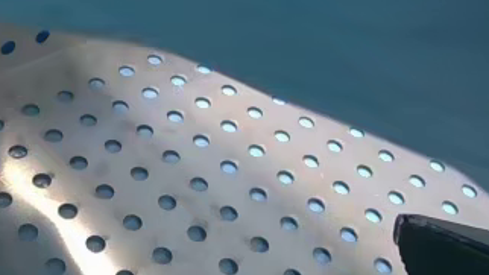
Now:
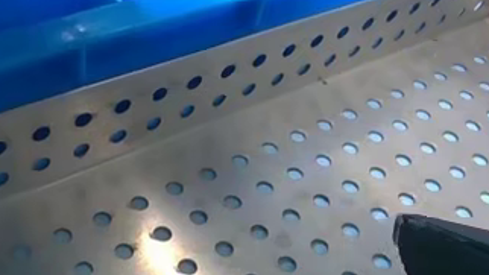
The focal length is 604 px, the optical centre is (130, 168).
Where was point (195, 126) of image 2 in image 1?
[49, 54]
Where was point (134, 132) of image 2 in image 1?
out of view
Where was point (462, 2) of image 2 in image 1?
out of view
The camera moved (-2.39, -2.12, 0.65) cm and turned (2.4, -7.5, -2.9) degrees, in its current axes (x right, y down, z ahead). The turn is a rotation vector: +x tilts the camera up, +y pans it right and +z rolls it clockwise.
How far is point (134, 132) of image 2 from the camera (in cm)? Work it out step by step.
Same point in image 1: out of view, so can't triangulate
Depth ≈ 23.5 cm
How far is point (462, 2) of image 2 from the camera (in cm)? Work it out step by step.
Same point in image 1: out of view, so can't triangulate
Depth ≈ 31.2 cm
